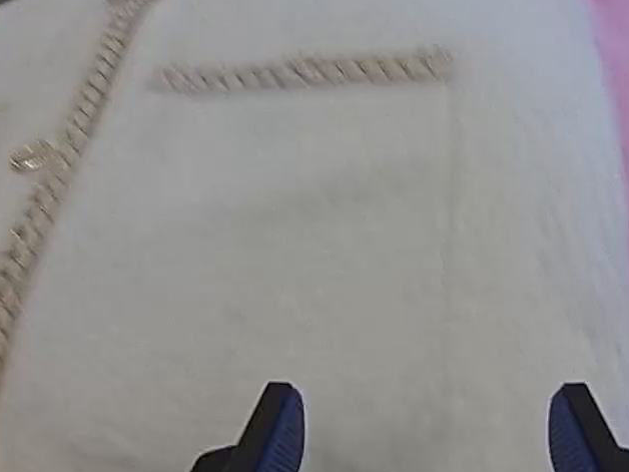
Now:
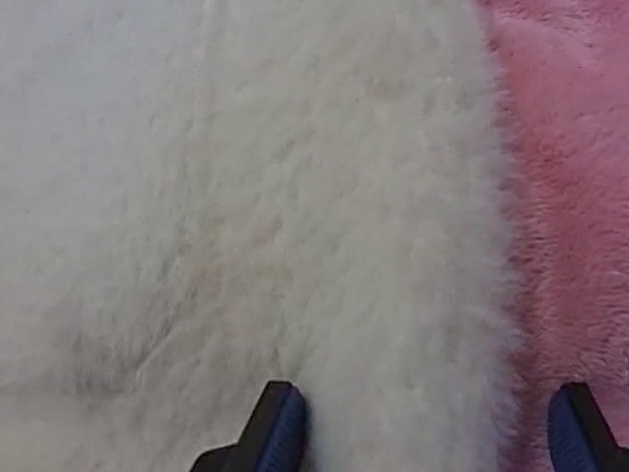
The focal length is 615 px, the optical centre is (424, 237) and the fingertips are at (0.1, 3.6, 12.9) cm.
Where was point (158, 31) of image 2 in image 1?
[402, 230]
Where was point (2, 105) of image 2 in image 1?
[217, 227]
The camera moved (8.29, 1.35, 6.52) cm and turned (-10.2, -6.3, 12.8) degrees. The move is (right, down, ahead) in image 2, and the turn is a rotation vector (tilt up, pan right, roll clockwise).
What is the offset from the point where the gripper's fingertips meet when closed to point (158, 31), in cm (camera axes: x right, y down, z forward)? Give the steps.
In image 1: (402, 230)
Lens distortion: too large to triangulate
Depth by eye ~ 14.8 cm
Right of the camera ~ -7.2 cm
Down from the camera ~ -5.6 cm
From the fingertips = (right, down, depth) - fingertips = (-7.2, -5.6, 14.8) - (0.1, 3.6, 12.9) = (-7.3, -9.2, 1.9) cm
If I closed now, would that point be between the fingertips? no
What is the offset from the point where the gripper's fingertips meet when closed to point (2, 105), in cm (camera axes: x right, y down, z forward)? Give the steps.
In image 1: (217, 227)
Lens distortion: too large to triangulate
Depth by eye ~ 16.2 cm
Right of the camera ~ -13.7 cm
Down from the camera ~ -4.3 cm
From the fingertips = (right, down, depth) - fingertips = (-13.7, -4.3, 16.2) - (0.1, 3.6, 12.9) = (-13.8, -7.9, 3.3) cm
If I closed now, would that point be between the fingertips? no
